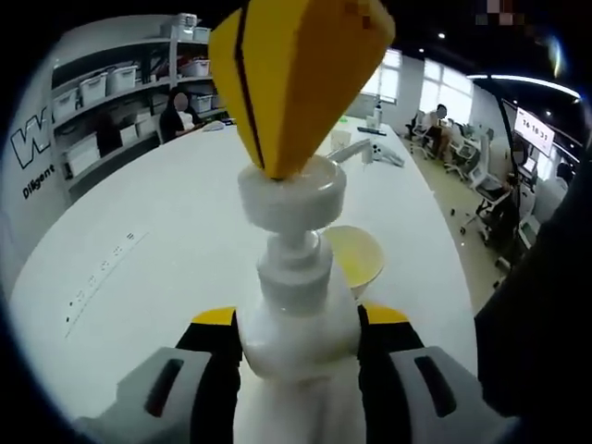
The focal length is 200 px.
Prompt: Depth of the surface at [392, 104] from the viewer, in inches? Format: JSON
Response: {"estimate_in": 156.2}

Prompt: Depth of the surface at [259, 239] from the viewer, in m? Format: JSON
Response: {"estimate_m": 0.302}

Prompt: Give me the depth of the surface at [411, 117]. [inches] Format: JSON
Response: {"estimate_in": 152.8}

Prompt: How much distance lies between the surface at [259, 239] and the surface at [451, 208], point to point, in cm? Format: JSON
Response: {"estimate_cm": 275.7}

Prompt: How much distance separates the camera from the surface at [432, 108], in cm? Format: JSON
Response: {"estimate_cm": 351.4}

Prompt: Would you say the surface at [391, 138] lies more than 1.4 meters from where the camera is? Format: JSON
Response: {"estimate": false}

